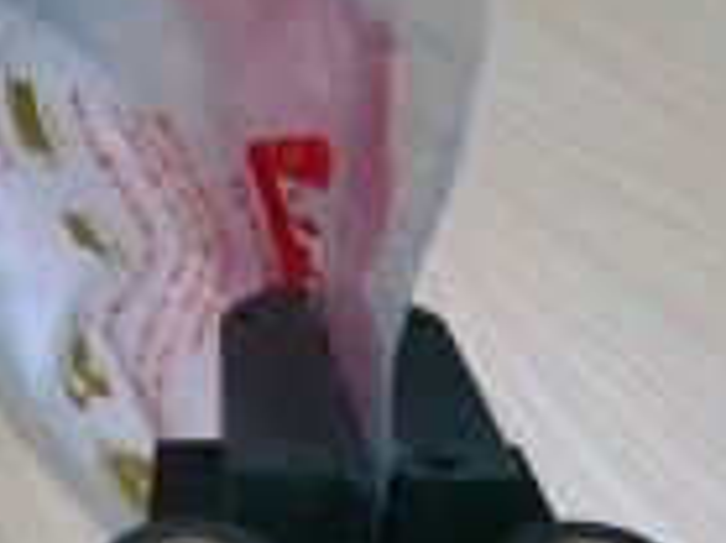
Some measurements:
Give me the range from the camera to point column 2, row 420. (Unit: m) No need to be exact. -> 0.36 m
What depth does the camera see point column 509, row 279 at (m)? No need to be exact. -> 0.41 m
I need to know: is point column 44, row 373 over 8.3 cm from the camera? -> Yep
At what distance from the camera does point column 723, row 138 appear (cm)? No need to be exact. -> 47 cm
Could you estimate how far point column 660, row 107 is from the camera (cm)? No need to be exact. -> 49 cm
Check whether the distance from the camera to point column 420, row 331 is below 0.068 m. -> Nope
